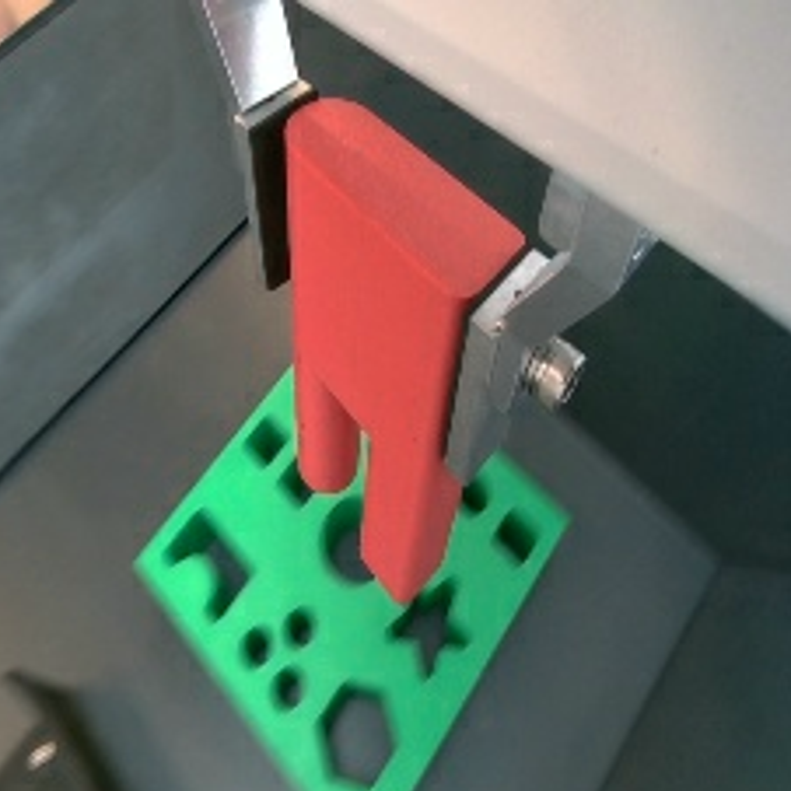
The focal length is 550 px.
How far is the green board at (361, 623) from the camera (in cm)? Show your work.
Real size: about 23.7 cm
Opposite edges: (176, 515), (472, 688)
Apparent size = sqrt((472 - 176)^2 + (688 - 515)^2) = 343 px
Depth = focal length * real size / apparent size = 550 * 23.7 / 343 = 38.0 cm
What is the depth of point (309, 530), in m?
0.411
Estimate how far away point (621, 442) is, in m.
0.450
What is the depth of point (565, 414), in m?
0.478
